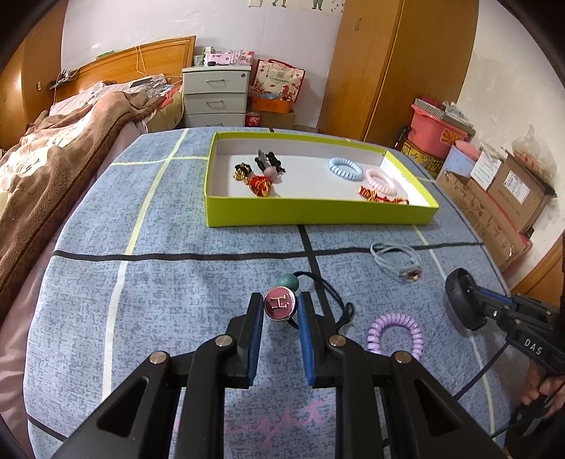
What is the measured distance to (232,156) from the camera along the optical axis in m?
0.273

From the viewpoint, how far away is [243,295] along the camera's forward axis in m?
0.147

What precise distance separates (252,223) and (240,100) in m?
1.208

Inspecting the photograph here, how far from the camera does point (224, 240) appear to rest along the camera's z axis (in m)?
0.177

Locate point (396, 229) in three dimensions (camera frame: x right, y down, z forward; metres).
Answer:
(0.135, -0.015, 0.224)

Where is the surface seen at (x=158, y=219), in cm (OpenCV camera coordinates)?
(-11.2, -2.2, 18.0)

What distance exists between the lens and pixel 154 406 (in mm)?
40

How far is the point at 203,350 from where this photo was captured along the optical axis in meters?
0.067

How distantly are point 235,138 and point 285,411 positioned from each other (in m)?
0.298

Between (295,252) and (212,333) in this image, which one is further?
(295,252)

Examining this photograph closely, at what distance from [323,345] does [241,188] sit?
7.43 inches

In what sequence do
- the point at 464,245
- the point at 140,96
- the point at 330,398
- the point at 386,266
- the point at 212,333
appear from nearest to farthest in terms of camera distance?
the point at 330,398 < the point at 212,333 < the point at 386,266 < the point at 464,245 < the point at 140,96

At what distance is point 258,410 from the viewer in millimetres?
96

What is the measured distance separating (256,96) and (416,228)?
147.4 centimetres

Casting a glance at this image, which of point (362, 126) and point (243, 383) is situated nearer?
point (243, 383)

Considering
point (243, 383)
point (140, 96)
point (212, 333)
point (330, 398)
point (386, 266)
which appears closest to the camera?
point (243, 383)

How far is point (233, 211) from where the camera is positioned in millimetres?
175

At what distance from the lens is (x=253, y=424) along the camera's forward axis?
0.290 feet

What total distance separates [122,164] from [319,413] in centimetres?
35.4

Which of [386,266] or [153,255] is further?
[386,266]

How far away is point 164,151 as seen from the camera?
0.269 m

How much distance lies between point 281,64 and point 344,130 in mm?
694

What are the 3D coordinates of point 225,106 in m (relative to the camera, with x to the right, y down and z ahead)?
(-0.314, -0.804, 1.070)
